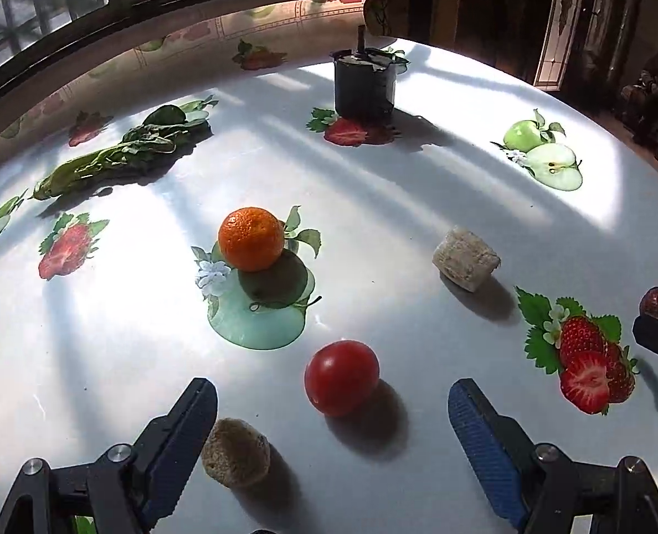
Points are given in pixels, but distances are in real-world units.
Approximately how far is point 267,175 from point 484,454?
0.223 m

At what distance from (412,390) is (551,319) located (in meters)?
0.092

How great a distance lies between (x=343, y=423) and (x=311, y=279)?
7.8 centimetres

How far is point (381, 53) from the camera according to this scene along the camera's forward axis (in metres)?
0.280

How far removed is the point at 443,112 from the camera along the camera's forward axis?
0.304 m

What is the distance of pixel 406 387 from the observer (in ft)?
0.466

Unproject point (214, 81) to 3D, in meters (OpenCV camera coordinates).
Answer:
(-0.155, -0.255, 0.395)

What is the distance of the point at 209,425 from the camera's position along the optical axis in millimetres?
102

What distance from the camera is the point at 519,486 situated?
5.7 cm

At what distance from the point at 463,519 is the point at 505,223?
0.582ft

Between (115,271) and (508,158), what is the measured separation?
315 millimetres

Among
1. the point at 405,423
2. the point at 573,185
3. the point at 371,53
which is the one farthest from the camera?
the point at 371,53

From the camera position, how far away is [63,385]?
0.141 metres

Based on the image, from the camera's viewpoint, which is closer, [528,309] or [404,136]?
[528,309]

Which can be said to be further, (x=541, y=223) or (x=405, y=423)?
(x=541, y=223)

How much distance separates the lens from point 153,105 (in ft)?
1.207

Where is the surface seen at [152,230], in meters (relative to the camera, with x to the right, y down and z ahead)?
(-0.122, -0.027, 0.213)

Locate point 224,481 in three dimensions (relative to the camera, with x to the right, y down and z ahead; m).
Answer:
(-0.039, 0.077, 0.102)

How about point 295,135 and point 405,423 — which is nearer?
point 405,423

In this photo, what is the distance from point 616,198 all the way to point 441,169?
0.522ft

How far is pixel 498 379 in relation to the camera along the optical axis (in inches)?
5.52

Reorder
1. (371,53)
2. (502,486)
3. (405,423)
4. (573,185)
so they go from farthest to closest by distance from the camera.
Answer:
(371,53) > (573,185) > (405,423) > (502,486)

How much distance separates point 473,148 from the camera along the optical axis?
0.861 ft
